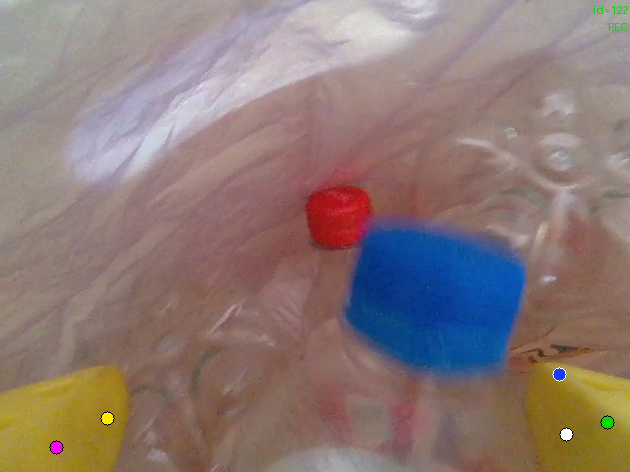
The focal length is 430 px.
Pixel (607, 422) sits 6.8 cm from the camera.
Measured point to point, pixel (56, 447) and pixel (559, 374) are 9.2 cm apart.
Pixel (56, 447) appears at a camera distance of 7.3 cm.
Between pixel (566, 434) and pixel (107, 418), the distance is 9.0 cm.
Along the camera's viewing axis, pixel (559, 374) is 8.3 cm out.
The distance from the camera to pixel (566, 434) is 8.0 cm.
